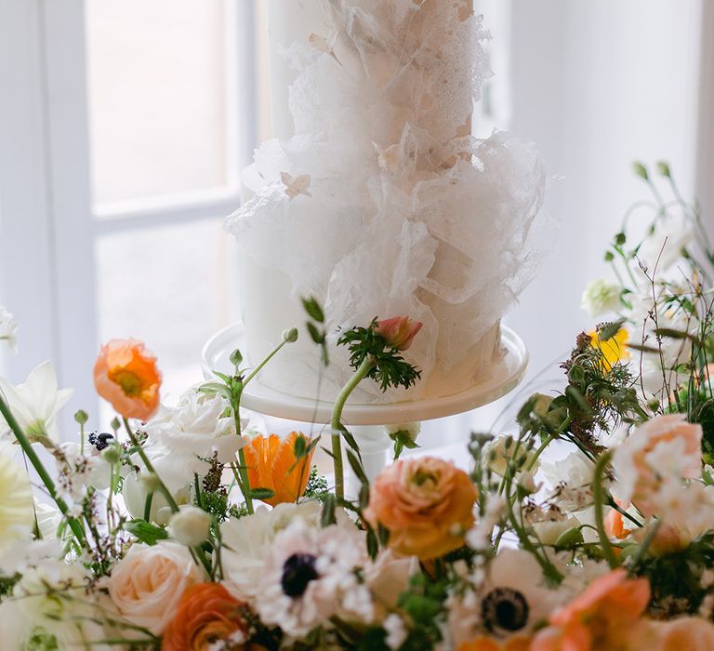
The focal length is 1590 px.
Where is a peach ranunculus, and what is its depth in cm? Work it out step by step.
Pixel: (423, 506)
Edges: (370, 495), (473, 518)
Span in the image = sqrt((473 - 370)**2 + (518 - 495)**2) = 106 px
Physical span ~ 7.0 cm
Depth = focal length * physical span / span in the image = 1590 * 7.0 / 106 = 105.0 cm
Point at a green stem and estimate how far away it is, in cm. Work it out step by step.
Pixel: (337, 419)
Edges: (336, 496), (367, 356)
Span in the image = sqrt((367 - 336)**2 + (496 - 356)**2) = 143 px
Physical span ~ 10.9 cm
Depth = focal length * physical span / span in the image = 1590 * 10.9 / 143 = 121.2 cm
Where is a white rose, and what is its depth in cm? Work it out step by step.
Pixel: (152, 583)
Edges: (123, 615), (186, 549)
Span in the image = sqrt((186 - 123)**2 + (615 - 549)**2) = 91 px
Physical span ~ 6.7 cm
Depth = focal length * physical span / span in the image = 1590 * 6.7 / 91 = 117.1 cm
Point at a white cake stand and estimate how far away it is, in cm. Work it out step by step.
Pixel: (369, 412)
Edges: (204, 376), (511, 390)
Span in the image = sqrt((511 - 204)**2 + (390 - 376)**2) = 307 px
Physical span ~ 25.9 cm
Depth = focal length * physical span / span in the image = 1590 * 25.9 / 307 = 134.1 cm
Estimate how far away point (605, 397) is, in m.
1.278
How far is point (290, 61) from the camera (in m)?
1.300
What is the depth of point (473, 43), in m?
1.307
